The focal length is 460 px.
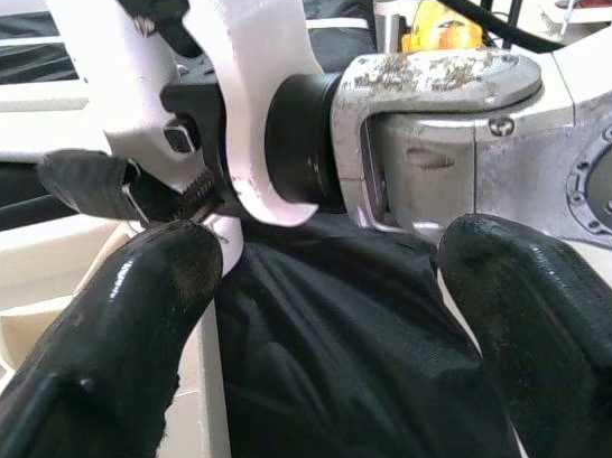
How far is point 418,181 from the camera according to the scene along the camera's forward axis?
127 millimetres

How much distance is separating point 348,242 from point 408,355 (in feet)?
0.28

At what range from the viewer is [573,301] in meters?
0.07

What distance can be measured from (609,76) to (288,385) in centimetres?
21.0

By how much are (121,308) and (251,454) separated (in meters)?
0.20

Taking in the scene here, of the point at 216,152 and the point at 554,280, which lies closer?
the point at 554,280

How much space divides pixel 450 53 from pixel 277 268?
20.3 cm

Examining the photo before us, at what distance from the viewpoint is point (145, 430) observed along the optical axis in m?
0.07

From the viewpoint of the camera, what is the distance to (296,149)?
135 mm

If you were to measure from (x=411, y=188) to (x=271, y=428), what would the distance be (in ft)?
0.55

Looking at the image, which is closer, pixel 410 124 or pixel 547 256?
pixel 547 256

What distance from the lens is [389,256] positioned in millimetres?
301

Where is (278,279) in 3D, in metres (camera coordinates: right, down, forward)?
(-0.018, 0.033, 0.298)

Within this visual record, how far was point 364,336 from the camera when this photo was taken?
0.28m

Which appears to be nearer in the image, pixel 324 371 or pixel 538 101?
pixel 538 101

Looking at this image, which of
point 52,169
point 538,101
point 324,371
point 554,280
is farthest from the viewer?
point 324,371

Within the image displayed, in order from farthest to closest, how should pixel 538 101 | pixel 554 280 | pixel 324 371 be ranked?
pixel 324 371 → pixel 538 101 → pixel 554 280

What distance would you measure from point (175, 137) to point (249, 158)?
36mm

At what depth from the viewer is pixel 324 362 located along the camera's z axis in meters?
0.26

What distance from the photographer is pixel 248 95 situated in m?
0.13

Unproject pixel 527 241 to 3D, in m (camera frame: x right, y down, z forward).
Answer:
(0.037, 0.002, 0.076)

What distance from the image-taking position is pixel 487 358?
86 millimetres

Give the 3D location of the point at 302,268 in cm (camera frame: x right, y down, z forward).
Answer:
(-0.3, 2.6, 30.2)
